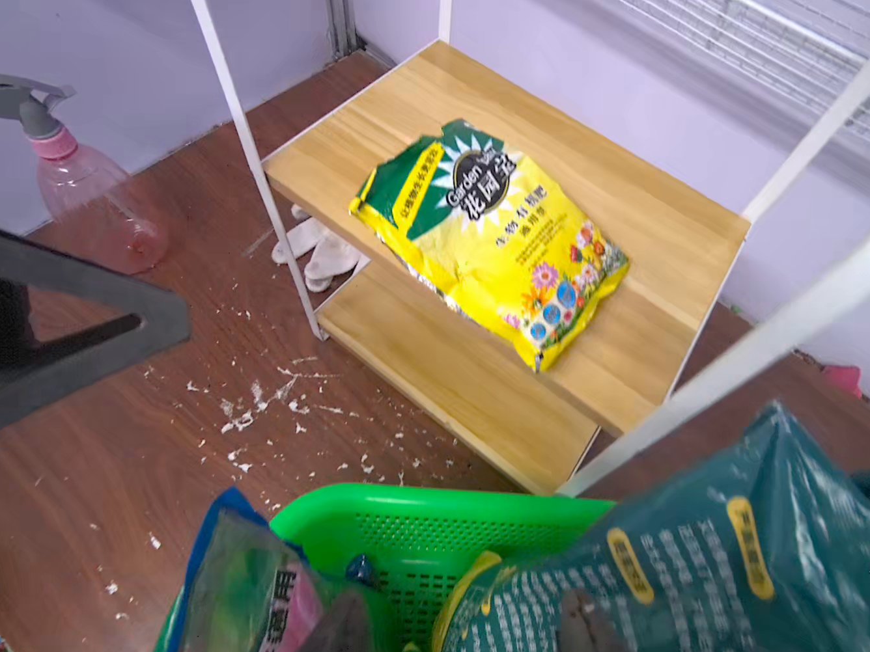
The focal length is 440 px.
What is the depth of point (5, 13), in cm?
40.9
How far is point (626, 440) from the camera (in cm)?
23.1
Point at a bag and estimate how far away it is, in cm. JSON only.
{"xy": [463, 207], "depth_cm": 24.7}
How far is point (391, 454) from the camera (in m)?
0.427
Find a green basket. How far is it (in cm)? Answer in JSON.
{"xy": [420, 530], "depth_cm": 33.9}
